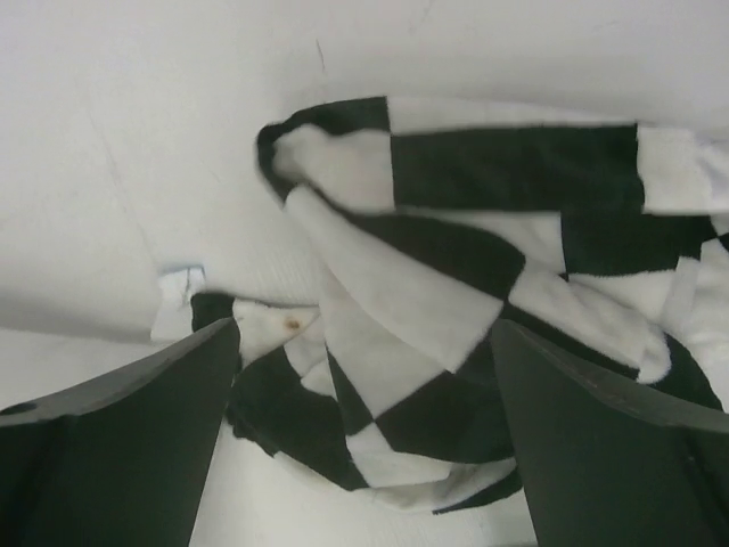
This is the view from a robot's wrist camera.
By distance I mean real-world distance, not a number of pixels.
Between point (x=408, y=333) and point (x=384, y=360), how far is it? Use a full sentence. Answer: Point (x=408, y=333) lies at a distance from point (x=384, y=360) of about 1.4 inches.
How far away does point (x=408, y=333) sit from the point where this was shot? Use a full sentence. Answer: The camera sees point (x=408, y=333) at a depth of 11.4 inches.
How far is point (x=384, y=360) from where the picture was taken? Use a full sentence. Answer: The distance between the lens and point (x=384, y=360) is 12.3 inches.
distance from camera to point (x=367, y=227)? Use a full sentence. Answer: The depth of point (x=367, y=227) is 11.3 inches.
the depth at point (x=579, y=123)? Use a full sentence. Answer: The range from the camera to point (x=579, y=123) is 10.7 inches.
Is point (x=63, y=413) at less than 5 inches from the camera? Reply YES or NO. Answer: YES
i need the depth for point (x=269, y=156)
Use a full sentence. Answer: Point (x=269, y=156) has a depth from the camera of 11.6 inches.
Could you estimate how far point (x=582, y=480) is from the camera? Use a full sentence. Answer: The z-distance from the camera to point (x=582, y=480) is 3.4 inches.
